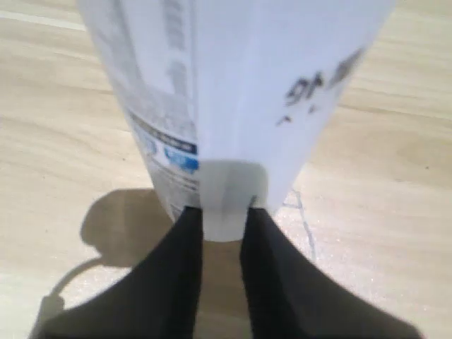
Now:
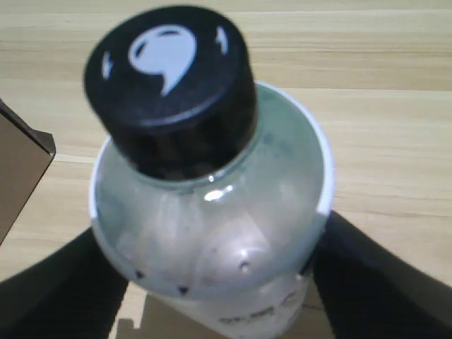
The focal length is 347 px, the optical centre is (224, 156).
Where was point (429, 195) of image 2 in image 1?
[400, 93]
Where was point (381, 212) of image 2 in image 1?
[347, 106]
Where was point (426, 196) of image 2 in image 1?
[396, 93]
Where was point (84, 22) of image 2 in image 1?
out of view
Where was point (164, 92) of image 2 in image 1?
out of view
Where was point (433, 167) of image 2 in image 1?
[409, 63]
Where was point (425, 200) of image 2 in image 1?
[395, 98]
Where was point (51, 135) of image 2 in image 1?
out of view
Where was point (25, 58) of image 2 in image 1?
out of view
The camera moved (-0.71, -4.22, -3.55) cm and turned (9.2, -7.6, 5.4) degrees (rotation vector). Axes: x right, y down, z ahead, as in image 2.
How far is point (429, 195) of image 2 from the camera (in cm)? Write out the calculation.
Match in image 1: (400, 93)
Lens distortion: small
Without the rotation = (400, 93) rotated by (-9.2, 7.6, -5.4) degrees = (453, 127)
Shift in y = 127 - 195 = -68 px
Pixels from centre = 127 - 156 = -29 px
Depth = (focal length · move down - pixels from centre · move ahead) / shift = (347 · (-4.22) - (-29) · (-3.55)) / (-68) = (-1464.34 - 102.95) / (-68) = -1567.29 / (-68) = 23.0 cm
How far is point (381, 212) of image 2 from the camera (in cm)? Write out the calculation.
Match in image 1: (347, 106)
Lens distortion: small
Without the rotation = (347, 106) rotated by (-9.2, 7.6, -5.4) degrees = (397, 147)
Shift in y = 147 - 212 = -65 px
Pixels from centre = 147 - 156 = -9 px
Depth = (focal length · move down - pixels from centre · move ahead) / shift = (347 · (-4.22) - (-9) · (-3.55)) / (-65) = (-1464.34 - 31.95) / (-65) = -1496.29 / (-65) = 23.0 cm
